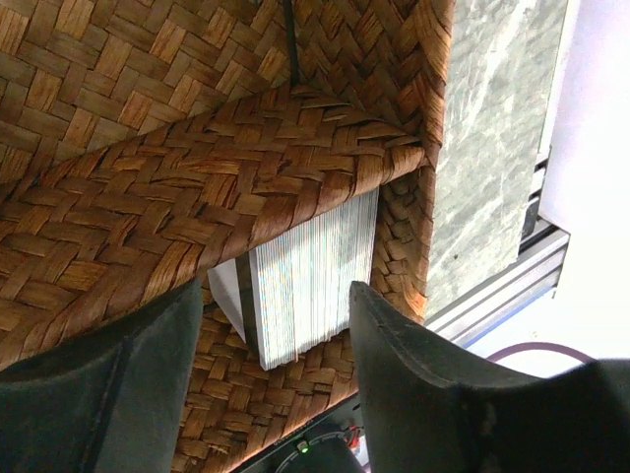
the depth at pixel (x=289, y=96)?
approximately 16 centimeters
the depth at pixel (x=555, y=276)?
approximately 43 centimeters
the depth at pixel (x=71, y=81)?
approximately 13 centimeters
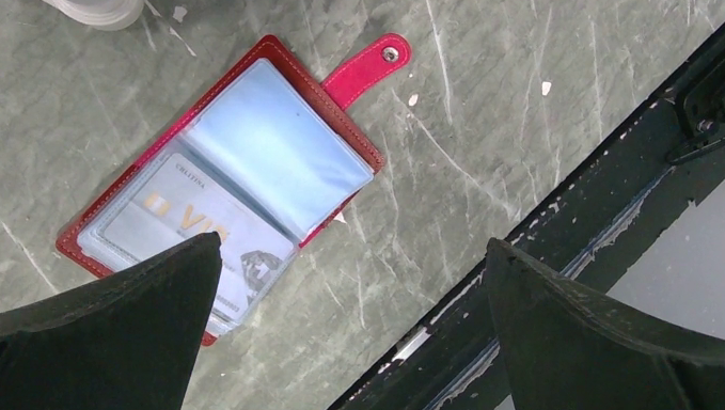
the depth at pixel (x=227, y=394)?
approximately 31 centimeters
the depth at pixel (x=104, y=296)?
approximately 9 centimeters
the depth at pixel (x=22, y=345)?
approximately 7 centimeters
